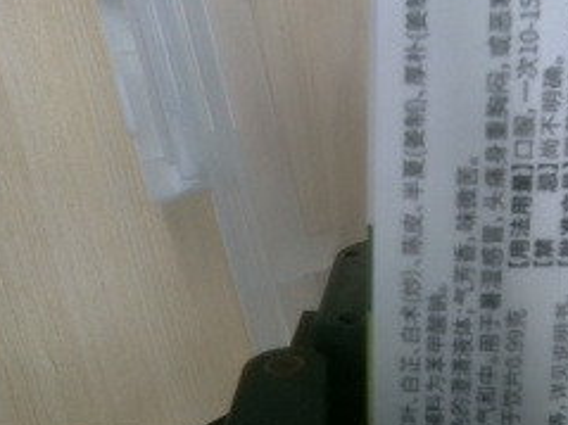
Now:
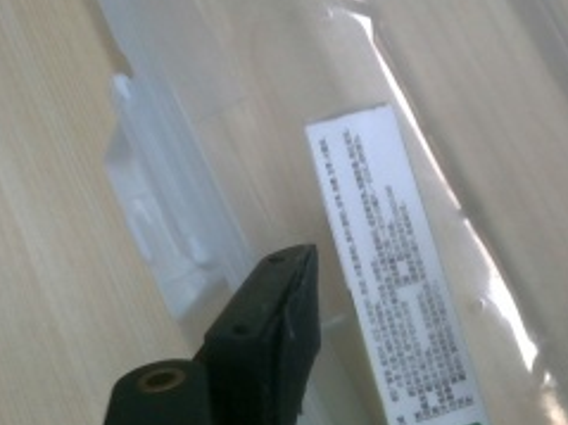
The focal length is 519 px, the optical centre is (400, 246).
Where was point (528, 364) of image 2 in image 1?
hidden
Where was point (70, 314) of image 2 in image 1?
[42, 146]
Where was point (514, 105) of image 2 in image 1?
hidden
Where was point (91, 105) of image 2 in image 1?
out of view
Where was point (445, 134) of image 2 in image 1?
hidden
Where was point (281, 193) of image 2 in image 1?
[290, 70]
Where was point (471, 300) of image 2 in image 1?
hidden
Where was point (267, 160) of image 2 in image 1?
[281, 27]
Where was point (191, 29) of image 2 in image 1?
out of view
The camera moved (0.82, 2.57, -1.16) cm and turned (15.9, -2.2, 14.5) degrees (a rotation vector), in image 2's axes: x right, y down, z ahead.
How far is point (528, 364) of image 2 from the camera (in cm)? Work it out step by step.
Match in image 1: hidden, so can't triangulate
Depth ~ 24.2 cm
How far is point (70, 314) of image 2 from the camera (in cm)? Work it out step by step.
Match in image 1: (42, 146)
Lens distortion: small
With the camera's turn undone = (42, 146) rotated by (-15.9, 2.2, -14.5) degrees = (72, 379)
Disparity in y = 379 - 314 = 65 px
Pixels from centre = 379 - 246 = 133 px
Depth = (focal length * move down - pixels from centre * move ahead) / disparity = (519 * 2.57 - 133 * (-1.16)) / 65 = (1333.83 - (-154.28)) / 65 = 1488.11 / 65 = 22.9 cm
